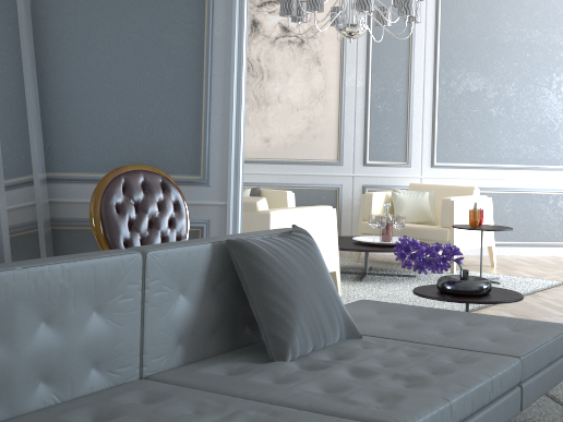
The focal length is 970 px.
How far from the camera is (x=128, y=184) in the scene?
154 inches

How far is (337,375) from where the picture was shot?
95.9 inches

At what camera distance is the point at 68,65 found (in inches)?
163

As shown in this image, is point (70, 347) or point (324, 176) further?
point (324, 176)

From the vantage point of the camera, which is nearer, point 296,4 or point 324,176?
point 296,4

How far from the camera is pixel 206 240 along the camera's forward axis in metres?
2.62

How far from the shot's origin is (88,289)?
7.25ft

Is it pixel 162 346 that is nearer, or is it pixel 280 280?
pixel 162 346

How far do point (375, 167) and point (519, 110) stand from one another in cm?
136

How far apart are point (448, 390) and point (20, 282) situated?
103 cm

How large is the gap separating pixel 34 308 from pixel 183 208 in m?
2.05

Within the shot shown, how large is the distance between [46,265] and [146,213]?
1.85 metres

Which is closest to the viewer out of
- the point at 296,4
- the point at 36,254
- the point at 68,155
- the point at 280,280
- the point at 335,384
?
the point at 335,384

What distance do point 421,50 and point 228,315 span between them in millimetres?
5775

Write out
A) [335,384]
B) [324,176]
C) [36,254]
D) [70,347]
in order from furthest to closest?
1. [324,176]
2. [36,254]
3. [335,384]
4. [70,347]

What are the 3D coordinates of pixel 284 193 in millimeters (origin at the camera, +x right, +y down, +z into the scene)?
(21, -134, 7335)

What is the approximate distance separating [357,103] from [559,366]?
5.20m

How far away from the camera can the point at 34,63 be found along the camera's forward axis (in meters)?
3.97

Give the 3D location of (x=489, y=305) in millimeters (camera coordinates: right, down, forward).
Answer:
(1224, 556, 5727)

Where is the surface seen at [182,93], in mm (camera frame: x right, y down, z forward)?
(-432, -516, 4213)

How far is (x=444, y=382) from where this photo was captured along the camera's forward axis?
2.40 meters

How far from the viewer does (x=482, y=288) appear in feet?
11.8

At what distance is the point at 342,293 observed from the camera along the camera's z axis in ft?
19.6
